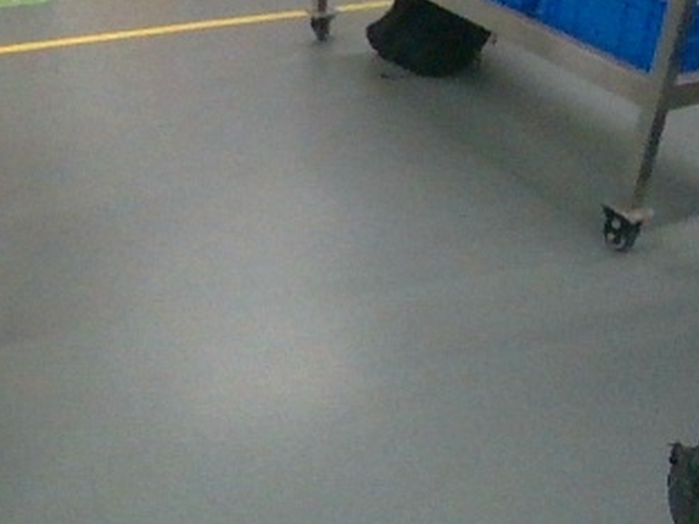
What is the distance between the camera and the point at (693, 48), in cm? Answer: Roughly 192.0 cm from the viewpoint.
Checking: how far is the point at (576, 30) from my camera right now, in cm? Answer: Depth: 211.5 cm.
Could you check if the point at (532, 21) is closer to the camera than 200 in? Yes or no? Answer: yes
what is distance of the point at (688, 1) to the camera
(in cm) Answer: It's 178.4 cm away.
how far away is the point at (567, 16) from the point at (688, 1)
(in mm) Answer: Straight line: 377 mm.
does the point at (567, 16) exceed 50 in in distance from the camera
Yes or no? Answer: yes
